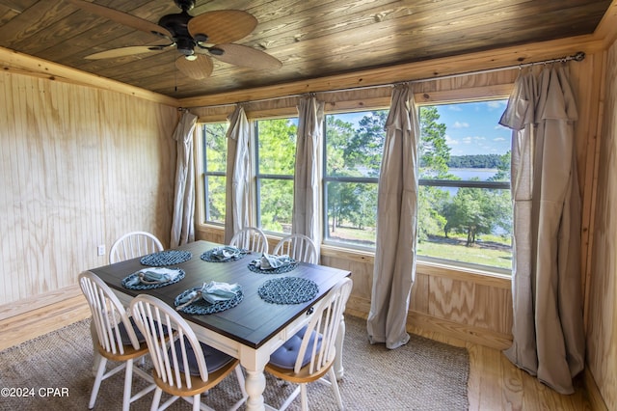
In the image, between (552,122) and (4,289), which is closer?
(552,122)

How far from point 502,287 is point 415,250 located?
2.28 ft

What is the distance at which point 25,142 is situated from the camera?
112 inches

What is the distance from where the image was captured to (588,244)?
2.09 metres

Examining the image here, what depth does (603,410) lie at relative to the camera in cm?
169

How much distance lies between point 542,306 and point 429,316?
863mm

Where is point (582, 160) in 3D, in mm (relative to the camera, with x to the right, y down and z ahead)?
(1883, -308, 2094)

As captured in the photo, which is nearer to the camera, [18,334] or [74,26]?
[74,26]

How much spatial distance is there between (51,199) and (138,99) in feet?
4.88

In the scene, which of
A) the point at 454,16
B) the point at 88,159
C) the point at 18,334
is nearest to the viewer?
the point at 454,16

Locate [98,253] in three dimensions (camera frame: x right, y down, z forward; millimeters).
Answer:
(-2372, 540, 3449)

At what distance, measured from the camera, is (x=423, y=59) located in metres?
2.48

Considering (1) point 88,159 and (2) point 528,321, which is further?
(1) point 88,159

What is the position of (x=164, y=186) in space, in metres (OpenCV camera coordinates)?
(-1.95, -0.25, 4.12)

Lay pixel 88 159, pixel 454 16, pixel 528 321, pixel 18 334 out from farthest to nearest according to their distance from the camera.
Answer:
pixel 88 159
pixel 18 334
pixel 528 321
pixel 454 16

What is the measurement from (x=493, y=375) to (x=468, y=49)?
2.36 meters

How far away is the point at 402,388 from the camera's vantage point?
6.64ft

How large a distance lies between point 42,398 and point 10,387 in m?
0.31

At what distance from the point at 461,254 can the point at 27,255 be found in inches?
158

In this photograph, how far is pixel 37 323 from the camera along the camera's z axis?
107 inches

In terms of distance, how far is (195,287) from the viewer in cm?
179

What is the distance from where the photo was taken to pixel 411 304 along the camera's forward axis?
2750 millimetres

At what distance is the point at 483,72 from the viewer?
7.61 ft
